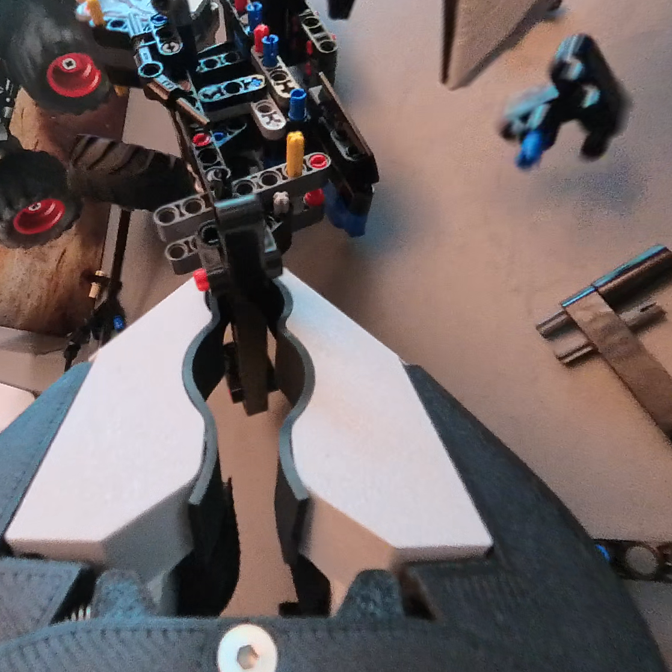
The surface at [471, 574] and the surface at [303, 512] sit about 22 millimeters from each other.
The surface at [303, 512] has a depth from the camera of 71 millimeters.
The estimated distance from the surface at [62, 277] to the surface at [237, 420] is 138 millimeters.
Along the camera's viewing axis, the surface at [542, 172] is 148 millimeters out.
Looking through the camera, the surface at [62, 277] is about 240 millimeters away.
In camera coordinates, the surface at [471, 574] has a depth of 65 millimeters.
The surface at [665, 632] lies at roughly 118 millimeters from the camera.
